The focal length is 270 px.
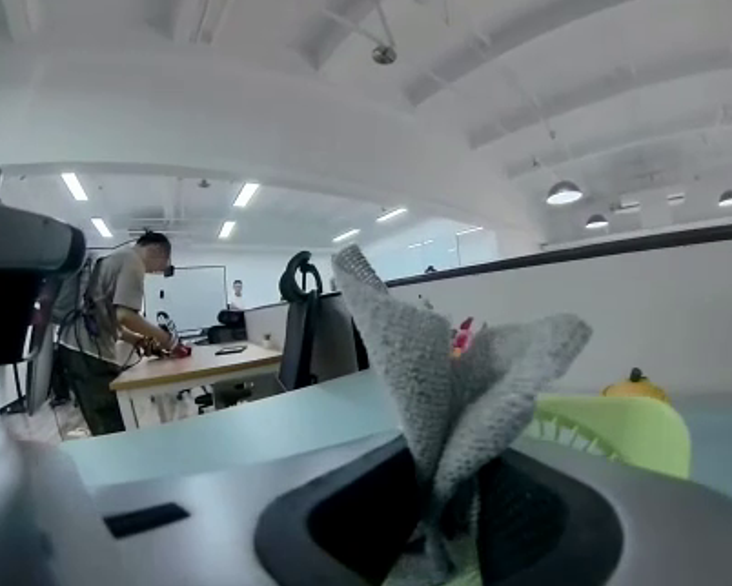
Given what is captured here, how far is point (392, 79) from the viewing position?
2787mm

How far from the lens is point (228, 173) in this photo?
8.275 feet

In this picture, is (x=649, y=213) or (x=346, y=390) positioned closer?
(x=346, y=390)

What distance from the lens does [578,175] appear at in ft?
13.792

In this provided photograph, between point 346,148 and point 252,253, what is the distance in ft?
13.038

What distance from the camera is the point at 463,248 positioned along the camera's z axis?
547.1cm

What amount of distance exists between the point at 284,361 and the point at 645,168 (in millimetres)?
6743

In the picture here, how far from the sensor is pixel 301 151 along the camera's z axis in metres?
2.845

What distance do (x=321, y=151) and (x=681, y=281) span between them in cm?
330.8

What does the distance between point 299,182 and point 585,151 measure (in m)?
4.674

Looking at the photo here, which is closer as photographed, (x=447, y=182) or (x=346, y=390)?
(x=346, y=390)

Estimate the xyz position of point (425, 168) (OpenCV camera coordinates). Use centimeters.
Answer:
(80.8, -186.0, 380.1)

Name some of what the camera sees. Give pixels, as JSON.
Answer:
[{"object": "cloth", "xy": [448, 381]}]

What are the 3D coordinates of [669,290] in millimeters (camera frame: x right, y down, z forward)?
(421, -2, 238)

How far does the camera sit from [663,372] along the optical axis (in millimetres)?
243

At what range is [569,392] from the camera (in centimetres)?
37.2

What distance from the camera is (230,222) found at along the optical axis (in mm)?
5288

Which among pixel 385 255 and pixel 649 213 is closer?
pixel 649 213
